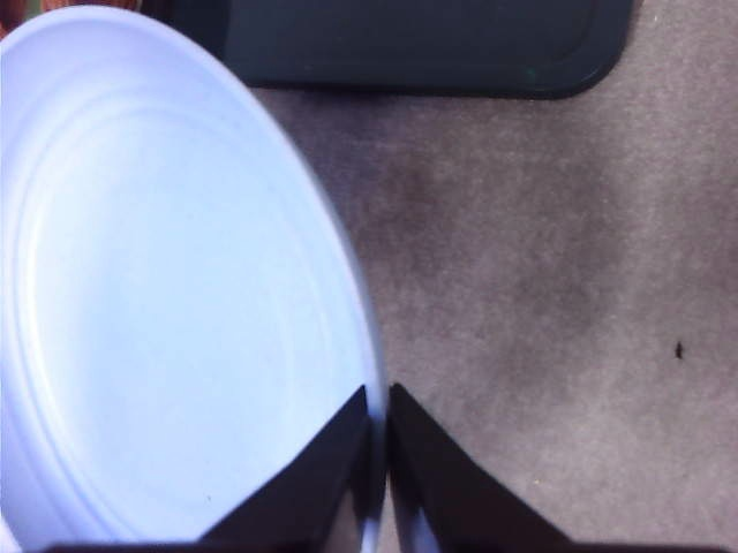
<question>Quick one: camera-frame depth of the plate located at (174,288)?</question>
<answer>Around 0.165 m.</answer>
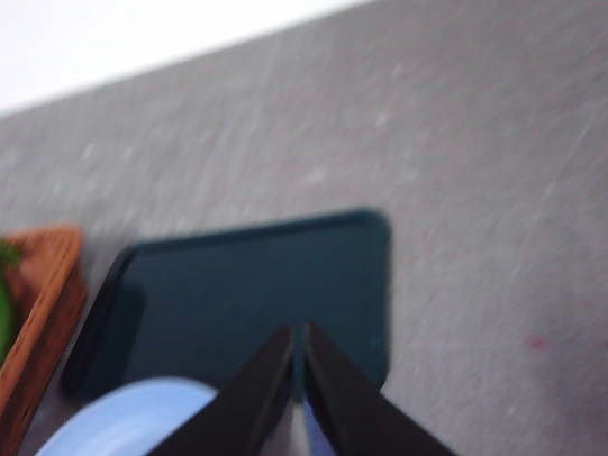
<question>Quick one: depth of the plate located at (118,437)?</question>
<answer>Around 0.349 m.</answer>
